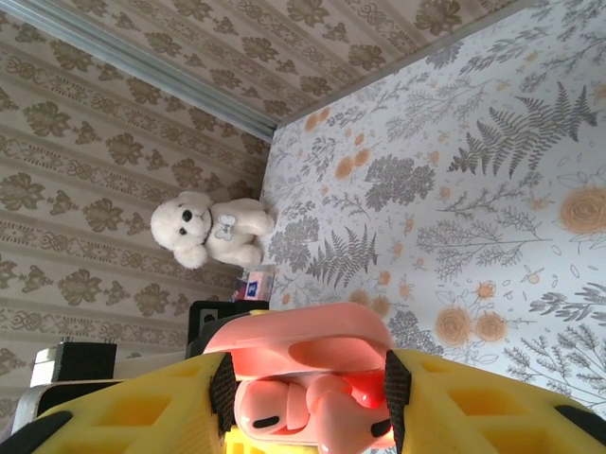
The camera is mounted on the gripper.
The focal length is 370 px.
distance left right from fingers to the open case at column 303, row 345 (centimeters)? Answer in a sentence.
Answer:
The lateral offset of the open case at column 303, row 345 from the gripper fingertips is 0.2cm to the left.
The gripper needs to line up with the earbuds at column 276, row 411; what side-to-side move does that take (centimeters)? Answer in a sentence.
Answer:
To line the gripper up with the earbuds at column 276, row 411, it needs to move 1.0cm to the left.
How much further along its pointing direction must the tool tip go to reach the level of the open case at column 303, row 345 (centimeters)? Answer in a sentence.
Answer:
Along the gripper's pointing direction, the open case at column 303, row 345 lies ahead of the fingertips by 0.8cm.
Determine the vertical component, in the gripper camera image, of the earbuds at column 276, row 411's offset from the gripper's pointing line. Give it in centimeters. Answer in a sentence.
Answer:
From the hand camera's perspective, the earbuds at column 276, row 411 is offset from the gripper centerline by 2.1cm down.
